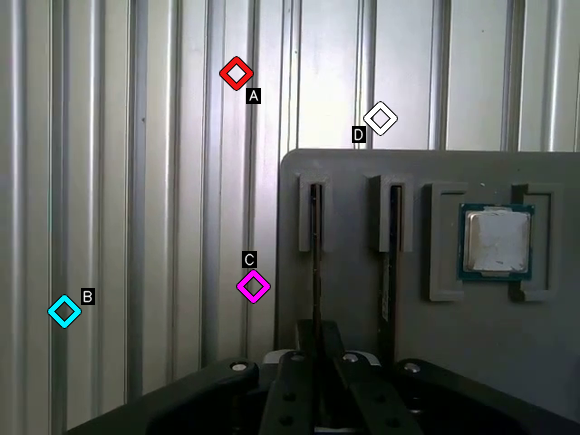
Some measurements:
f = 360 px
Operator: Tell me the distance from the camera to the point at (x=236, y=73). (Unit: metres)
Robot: 0.185 m.
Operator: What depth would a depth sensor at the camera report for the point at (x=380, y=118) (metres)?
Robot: 0.186 m.
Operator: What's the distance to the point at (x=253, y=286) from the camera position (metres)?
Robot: 0.188 m.
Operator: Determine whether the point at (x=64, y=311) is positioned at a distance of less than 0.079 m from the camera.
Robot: No.
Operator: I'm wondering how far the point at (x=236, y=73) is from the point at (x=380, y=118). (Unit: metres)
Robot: 0.078 m.
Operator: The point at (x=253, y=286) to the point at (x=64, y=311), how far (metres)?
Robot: 0.100 m.
